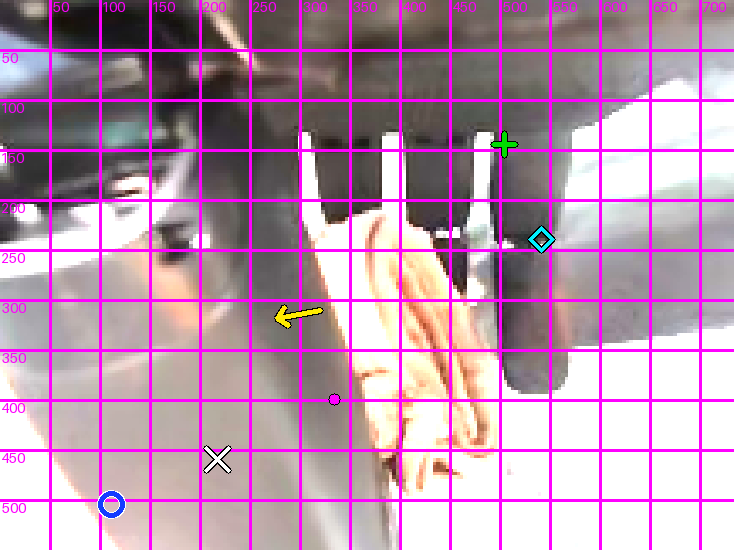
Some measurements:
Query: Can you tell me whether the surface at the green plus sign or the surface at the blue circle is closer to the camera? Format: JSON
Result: {"result": "surface at the blue circle"}
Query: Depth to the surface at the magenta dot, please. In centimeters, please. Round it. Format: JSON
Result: {"result_cm": 8}
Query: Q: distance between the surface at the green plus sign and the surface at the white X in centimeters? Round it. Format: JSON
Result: {"result_cm": 8}
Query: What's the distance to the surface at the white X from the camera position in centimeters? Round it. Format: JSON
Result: {"result_cm": 7}
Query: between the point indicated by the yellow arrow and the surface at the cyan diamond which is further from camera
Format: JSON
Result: {"result": "surface at the cyan diamond"}
